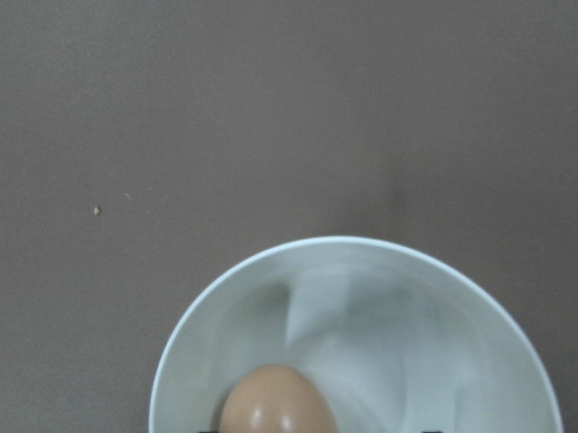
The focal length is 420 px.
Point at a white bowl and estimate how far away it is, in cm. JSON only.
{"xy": [379, 326], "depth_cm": 16.5}
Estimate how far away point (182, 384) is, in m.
0.149
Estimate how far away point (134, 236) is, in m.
0.187
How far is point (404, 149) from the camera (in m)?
0.170
